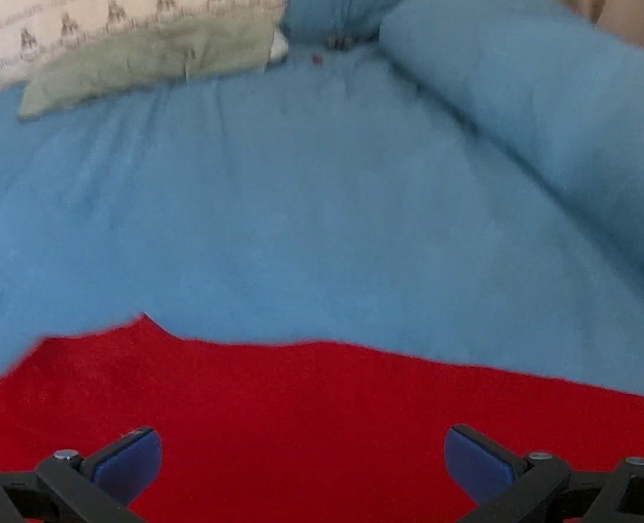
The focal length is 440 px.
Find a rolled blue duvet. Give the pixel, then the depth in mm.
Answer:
(604, 157), 367 mm

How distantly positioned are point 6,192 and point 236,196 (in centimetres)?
36.0

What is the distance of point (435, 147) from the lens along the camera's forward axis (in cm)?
54.7

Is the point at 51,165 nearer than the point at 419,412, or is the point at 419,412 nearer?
the point at 419,412

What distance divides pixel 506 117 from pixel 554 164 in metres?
0.106

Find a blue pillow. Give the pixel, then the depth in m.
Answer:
[343, 3], 1.069 m

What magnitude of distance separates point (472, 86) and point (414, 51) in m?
0.207

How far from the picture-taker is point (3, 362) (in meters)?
0.272

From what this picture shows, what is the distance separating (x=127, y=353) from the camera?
0.281 meters

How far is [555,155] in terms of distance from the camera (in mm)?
435

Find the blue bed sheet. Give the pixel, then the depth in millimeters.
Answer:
(219, 216), 425 millimeters

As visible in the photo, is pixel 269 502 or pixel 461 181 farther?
pixel 461 181

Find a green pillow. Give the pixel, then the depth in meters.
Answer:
[154,62], 0.881 meters

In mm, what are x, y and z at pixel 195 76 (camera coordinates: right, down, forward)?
(-271, -419, 893)

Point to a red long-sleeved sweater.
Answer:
(296,411)

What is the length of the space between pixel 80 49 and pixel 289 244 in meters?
0.909

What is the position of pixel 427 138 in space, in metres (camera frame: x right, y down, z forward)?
(0.141, -0.169, 0.572)

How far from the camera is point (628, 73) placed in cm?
36.7

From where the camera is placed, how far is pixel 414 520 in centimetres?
18.8

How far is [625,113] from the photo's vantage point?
354mm

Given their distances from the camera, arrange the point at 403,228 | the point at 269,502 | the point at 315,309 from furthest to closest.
the point at 403,228 > the point at 315,309 > the point at 269,502

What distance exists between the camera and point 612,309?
318 millimetres
